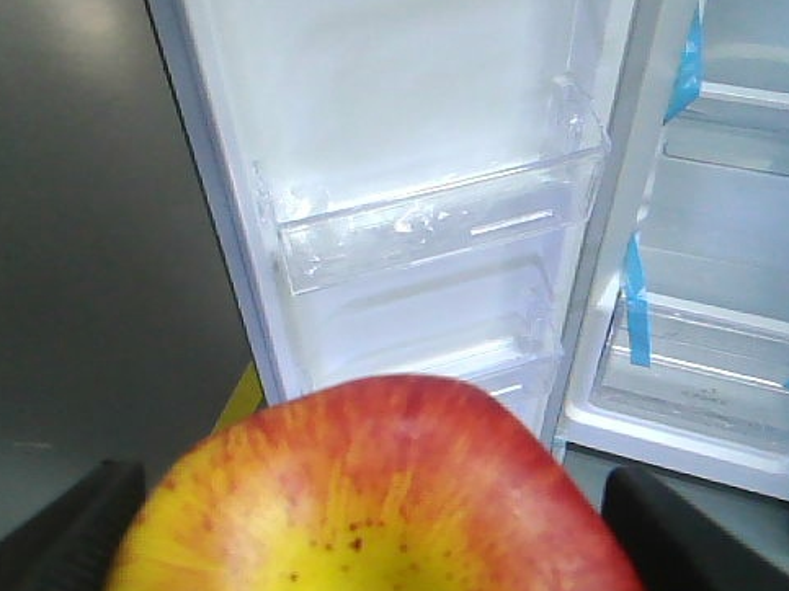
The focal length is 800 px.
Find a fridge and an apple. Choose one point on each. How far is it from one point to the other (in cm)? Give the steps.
Fridge: at (593, 188), depth ≈ 71.8 cm
Apple: at (371, 560), depth ≈ 9.2 cm
Gap across the image ≈ 24.2 cm
Depth gap = 71.8 − 9.2 = 62.6 cm
Distance = √(gap across the image² + depth gap²) = √(24.2² + 62.6²) = 67.1 cm
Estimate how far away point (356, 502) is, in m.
0.09
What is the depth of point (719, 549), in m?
0.09
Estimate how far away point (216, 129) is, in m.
0.57
